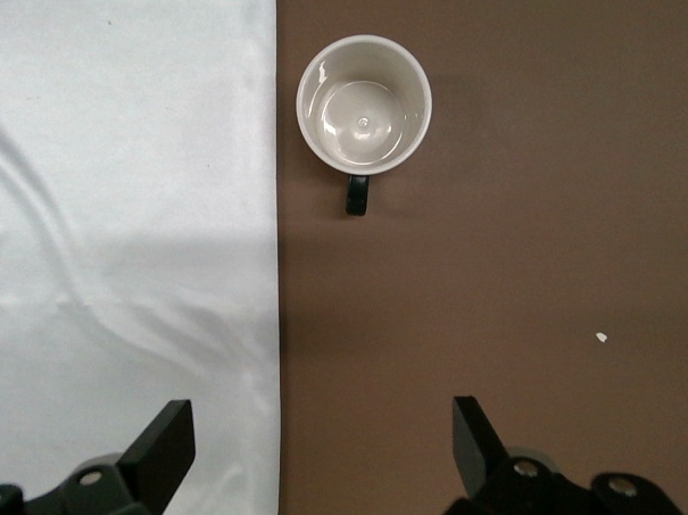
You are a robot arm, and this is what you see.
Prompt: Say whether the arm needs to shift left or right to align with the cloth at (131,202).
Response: Left

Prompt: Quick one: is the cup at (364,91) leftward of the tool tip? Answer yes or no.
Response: No

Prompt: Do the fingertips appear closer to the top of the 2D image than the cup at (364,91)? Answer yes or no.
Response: No

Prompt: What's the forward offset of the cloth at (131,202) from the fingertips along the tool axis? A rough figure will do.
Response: 25 cm

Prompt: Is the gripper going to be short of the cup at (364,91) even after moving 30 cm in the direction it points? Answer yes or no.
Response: No

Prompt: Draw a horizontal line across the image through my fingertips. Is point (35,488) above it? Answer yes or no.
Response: No

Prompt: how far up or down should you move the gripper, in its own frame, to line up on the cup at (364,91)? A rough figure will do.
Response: 17 cm up

